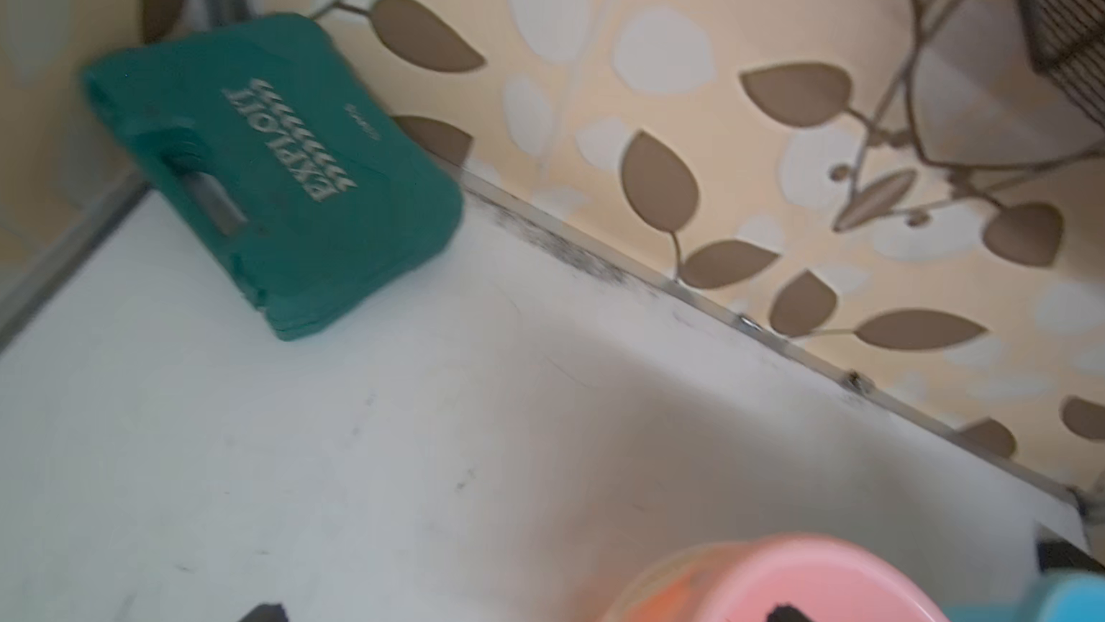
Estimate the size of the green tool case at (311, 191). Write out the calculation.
Actual span ≈ 24.6 cm
Opposite edges: (185, 38), (386, 283)
Apparent span = √((386 - 185)² + (283 - 38)²) = 317 px
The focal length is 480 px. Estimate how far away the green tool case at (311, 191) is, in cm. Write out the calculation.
Distance from the camera = focal length · actual span / apparent span = 480 · 24.6 / 317 = 37.2 cm
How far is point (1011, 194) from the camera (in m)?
0.397
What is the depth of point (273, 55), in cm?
41.1
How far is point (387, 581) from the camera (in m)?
0.339
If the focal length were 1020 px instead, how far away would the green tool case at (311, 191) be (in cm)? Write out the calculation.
Distance from the camera = focal length · actual span / apparent span = 1020 · 24.6 / 317 = 79.2 cm
